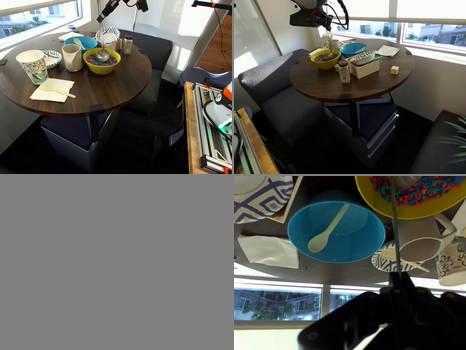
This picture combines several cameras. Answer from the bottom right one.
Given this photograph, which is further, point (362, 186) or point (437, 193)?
point (437, 193)

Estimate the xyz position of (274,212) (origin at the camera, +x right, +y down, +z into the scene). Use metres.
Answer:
(-0.114, -0.077, 0.281)

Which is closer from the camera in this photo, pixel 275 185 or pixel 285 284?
pixel 275 185

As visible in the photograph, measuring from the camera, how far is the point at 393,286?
0.137 meters

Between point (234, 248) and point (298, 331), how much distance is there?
0.529 meters

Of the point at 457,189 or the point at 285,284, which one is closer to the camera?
the point at 457,189

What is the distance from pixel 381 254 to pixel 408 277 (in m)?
0.342

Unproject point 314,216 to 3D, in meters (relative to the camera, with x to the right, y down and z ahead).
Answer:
(-0.070, -0.093, 0.362)

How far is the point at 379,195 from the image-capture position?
0.891 ft

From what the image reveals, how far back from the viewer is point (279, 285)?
1068 mm

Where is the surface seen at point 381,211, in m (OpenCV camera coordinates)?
(0.050, -0.080, 0.273)

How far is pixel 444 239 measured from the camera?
11.20 inches

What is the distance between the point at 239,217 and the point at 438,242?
0.321 m

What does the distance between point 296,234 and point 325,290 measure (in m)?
0.776

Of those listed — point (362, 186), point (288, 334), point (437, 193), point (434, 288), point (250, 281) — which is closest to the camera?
point (362, 186)

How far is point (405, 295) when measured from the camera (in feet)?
0.388

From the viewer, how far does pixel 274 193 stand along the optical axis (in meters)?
0.266

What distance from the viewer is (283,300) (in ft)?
3.548

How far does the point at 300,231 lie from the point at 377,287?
34.91 inches

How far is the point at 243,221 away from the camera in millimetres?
277

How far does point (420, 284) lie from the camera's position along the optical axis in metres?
1.189

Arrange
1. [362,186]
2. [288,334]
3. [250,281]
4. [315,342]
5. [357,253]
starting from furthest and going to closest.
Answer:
[250,281], [288,334], [357,253], [362,186], [315,342]

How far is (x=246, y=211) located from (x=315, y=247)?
5.45 inches
